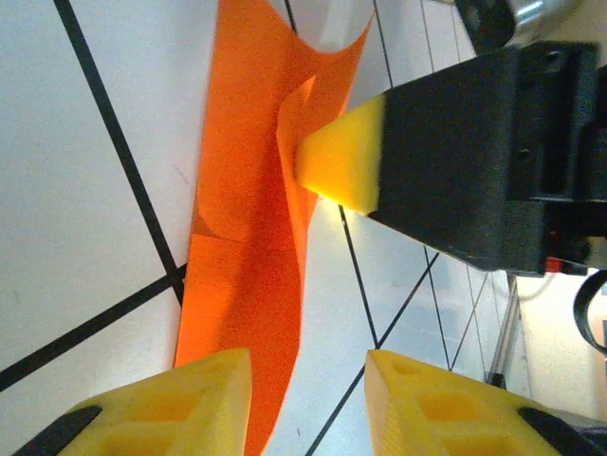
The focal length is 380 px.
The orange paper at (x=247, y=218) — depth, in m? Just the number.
0.139
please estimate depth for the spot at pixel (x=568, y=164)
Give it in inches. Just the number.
3.8
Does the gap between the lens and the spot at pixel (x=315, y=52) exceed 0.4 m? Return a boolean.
false
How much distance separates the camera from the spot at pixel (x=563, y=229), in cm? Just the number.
11.5
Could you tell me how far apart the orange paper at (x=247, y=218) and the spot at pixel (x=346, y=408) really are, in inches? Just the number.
4.5
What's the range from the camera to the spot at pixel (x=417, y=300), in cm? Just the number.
26.9
